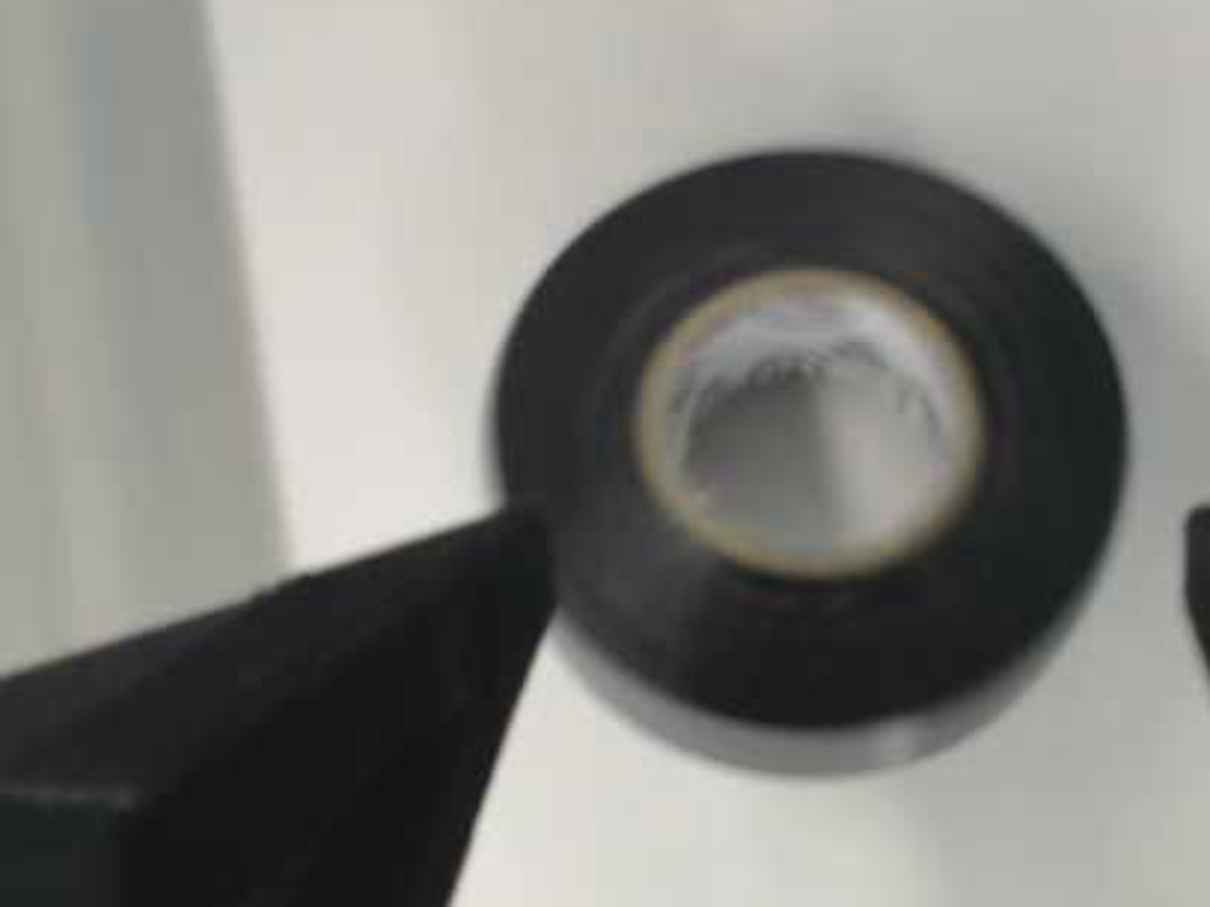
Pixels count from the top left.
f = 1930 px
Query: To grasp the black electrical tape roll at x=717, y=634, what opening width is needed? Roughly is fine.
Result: Approximately 3 inches
